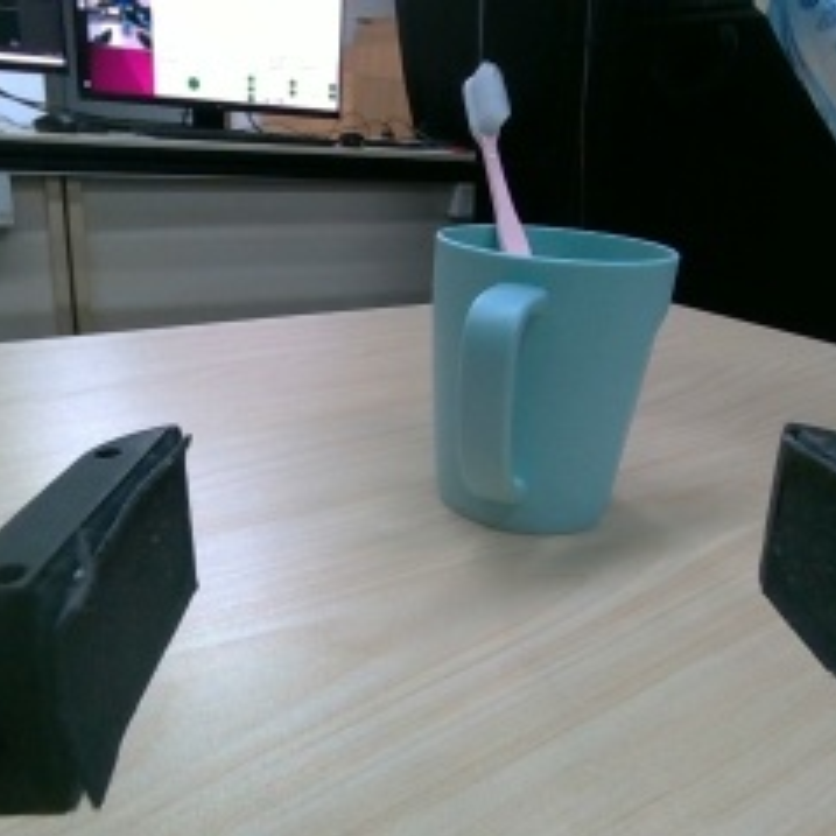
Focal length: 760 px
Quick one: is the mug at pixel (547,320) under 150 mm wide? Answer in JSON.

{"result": true}

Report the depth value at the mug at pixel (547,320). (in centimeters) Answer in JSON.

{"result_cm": 23.8}

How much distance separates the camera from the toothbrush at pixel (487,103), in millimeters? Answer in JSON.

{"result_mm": 308}

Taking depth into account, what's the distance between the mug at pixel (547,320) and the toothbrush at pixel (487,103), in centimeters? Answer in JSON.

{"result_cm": 12.1}

